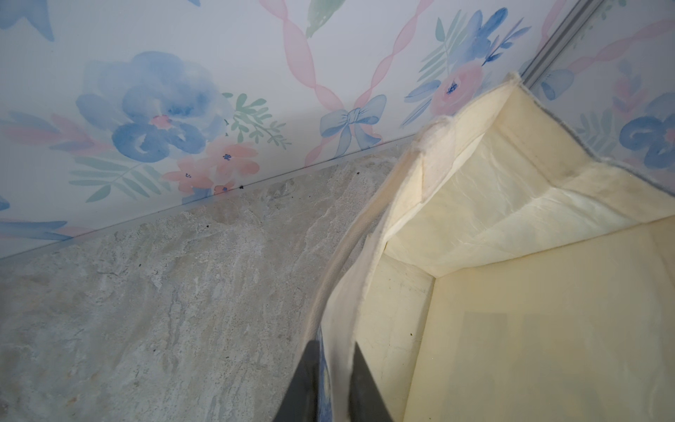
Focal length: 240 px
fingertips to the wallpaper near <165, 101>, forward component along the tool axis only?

About 26 cm along the axis.

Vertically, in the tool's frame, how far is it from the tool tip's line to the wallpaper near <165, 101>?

Moving 7 cm up aligns it.

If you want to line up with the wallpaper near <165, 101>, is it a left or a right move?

Left, as far as I can tell.

